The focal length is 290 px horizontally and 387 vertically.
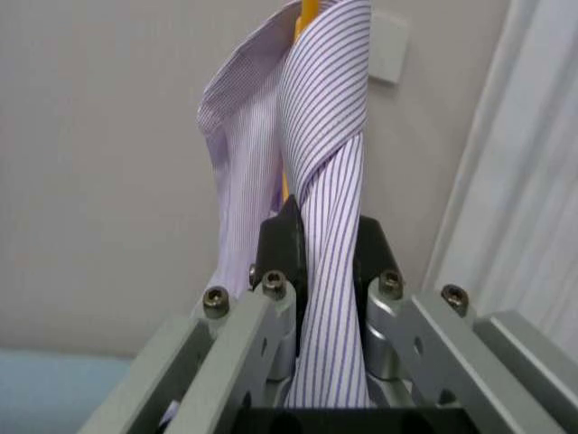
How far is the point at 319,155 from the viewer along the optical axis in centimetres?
12.2

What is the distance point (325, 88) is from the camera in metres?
0.124

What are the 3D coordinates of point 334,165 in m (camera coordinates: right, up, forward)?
(0.020, 0.017, 0.120)

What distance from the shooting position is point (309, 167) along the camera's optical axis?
0.123 metres

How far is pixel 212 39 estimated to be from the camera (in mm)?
529

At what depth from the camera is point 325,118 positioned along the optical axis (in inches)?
4.84

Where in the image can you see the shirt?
(329, 181)

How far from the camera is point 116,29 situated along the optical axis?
49.9cm

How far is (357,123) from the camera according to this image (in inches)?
4.81

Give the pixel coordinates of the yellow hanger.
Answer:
(307,14)

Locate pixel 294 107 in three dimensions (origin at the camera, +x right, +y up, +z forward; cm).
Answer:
(0.4, 3.7, 13.1)

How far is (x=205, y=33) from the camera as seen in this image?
524 mm
